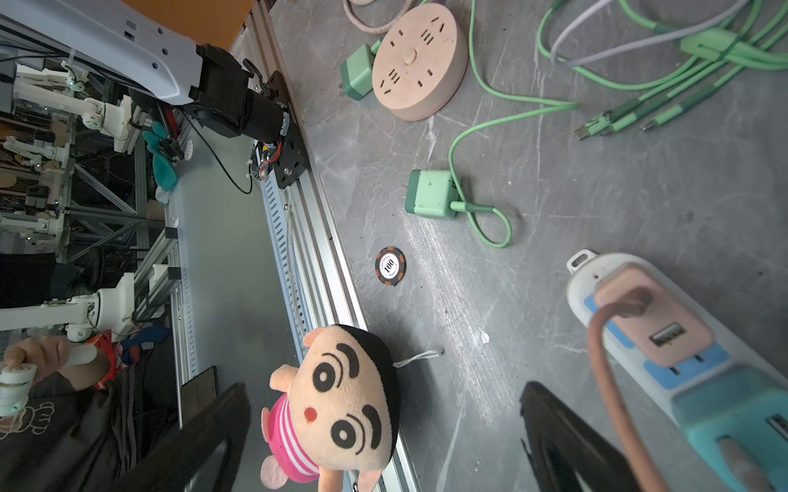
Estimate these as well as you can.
Q1. How far the fingers are from the round pink power strip at 420,65? Roughly is fine. Tell me briefly.
A1. Something like 28 cm.

